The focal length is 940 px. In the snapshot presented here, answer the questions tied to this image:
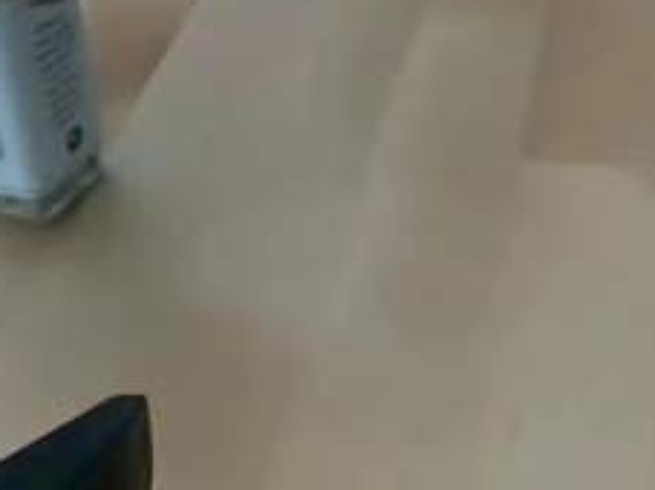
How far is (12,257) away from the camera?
0.298 m

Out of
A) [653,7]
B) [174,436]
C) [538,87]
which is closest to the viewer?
[174,436]

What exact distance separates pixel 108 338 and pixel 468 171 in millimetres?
123

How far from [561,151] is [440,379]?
9.6 centimetres

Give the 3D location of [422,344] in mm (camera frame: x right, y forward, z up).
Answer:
(26, 256, -27)

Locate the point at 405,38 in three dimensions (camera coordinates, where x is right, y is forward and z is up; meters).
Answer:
(0.029, 0.353, 0.077)

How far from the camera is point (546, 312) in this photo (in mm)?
258

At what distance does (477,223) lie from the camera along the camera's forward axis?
0.284m

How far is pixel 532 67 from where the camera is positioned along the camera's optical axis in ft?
1.087

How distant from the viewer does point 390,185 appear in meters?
0.300

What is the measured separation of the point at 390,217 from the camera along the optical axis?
290 millimetres

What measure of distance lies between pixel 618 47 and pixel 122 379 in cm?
20.6

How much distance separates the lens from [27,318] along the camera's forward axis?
279mm

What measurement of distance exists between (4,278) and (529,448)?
16.8 centimetres

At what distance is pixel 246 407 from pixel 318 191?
0.272ft

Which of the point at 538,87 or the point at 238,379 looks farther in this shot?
the point at 538,87

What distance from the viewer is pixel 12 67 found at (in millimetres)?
262

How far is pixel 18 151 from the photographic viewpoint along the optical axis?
0.275 metres

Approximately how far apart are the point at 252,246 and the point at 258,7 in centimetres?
13.1

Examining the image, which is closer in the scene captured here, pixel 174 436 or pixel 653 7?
pixel 174 436

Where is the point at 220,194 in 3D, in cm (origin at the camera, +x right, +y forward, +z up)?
(-3.5, 30.6, 1.6)

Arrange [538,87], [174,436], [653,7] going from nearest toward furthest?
[174,436]
[538,87]
[653,7]
